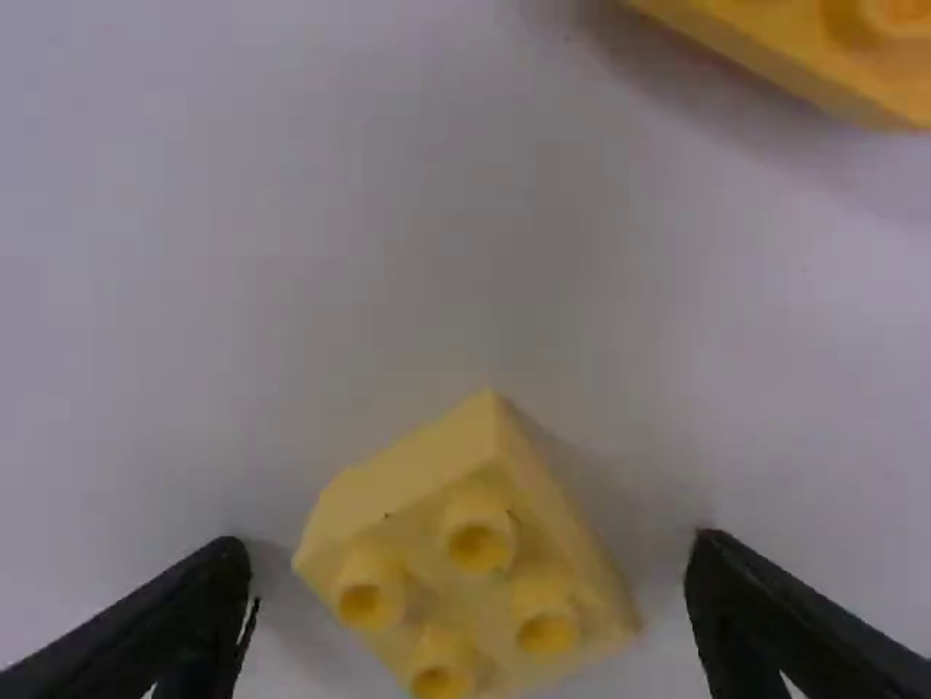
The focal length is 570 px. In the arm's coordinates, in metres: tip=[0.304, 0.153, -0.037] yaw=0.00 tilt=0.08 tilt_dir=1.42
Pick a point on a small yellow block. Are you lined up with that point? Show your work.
Small yellow block: pixel (466, 568)
Where the gripper would land: (471, 565)
Offset right in the picture ~ -0.001 m
Offset up in the picture ~ 0.016 m
Picture right, in the arm's axes = (cos(yaw), sin(yaw)) = (cos(0.00), sin(0.00)) = (1.000, 0.000)
Picture up, in the arm's axes = (-sin(yaw), cos(yaw)) = (0.000, 1.000)
Move = offset right * picture right + offset up * picture up = -0.001 * (1.000, 0.000) + 0.016 * (0.000, 1.000) = (-0.001, 0.016) m
Target = tip + move = (0.304, 0.153) + (-0.001, 0.016) = (0.303, 0.169) m
Distance to move = sqrt((-0.001)**2 + 0.016**2) = 0.016 m
Lined up (within 0.02 m)? 0.016 < 0.02, so yes
